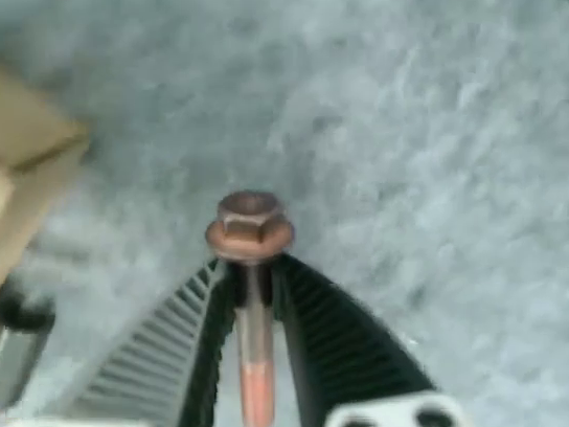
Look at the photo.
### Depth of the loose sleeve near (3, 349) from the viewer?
~0.143 metres

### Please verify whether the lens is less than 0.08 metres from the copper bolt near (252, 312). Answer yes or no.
No

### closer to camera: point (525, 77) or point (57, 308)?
Point (525, 77)

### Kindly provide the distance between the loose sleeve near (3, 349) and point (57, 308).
~0.020 metres

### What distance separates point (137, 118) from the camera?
~0.120 metres

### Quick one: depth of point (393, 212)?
~0.126 metres

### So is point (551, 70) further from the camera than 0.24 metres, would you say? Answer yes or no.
No

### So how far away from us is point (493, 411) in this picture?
~0.150 metres

